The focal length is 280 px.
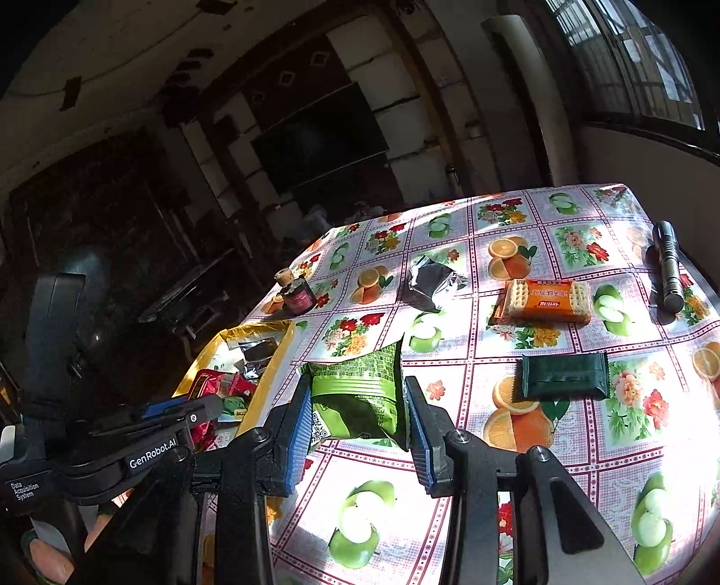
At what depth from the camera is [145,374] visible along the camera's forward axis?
2288mm

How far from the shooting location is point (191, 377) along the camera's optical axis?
1.394 feet

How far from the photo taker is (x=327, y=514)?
0.197 meters

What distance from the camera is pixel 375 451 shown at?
0.785ft

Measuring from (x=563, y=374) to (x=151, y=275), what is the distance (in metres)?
3.606

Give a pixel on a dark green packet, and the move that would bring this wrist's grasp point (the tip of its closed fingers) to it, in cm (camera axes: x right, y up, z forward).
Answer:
[564,375], offset (19.2, -2.4, 6.7)

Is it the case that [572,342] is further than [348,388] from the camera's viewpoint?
Yes

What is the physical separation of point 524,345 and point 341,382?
242mm

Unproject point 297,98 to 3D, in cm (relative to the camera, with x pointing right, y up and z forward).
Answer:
(-54.5, 200.5, 200.2)

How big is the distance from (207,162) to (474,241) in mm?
3372

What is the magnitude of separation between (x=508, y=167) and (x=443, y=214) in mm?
1811

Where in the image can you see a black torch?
(668,265)

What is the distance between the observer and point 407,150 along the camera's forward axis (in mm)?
2064

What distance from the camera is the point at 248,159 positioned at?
253.6 centimetres

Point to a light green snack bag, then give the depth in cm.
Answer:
(360, 396), 10.2 cm

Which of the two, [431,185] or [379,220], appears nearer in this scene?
[379,220]

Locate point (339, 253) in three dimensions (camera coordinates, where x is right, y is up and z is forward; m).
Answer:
(-0.038, 0.137, 0.647)

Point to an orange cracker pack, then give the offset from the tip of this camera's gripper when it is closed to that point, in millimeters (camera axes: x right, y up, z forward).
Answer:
(546,299), offset (221, 50, 136)

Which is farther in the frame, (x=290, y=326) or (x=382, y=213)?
(x=382, y=213)

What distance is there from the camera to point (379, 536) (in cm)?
16.6

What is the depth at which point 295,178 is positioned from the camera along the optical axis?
2507mm
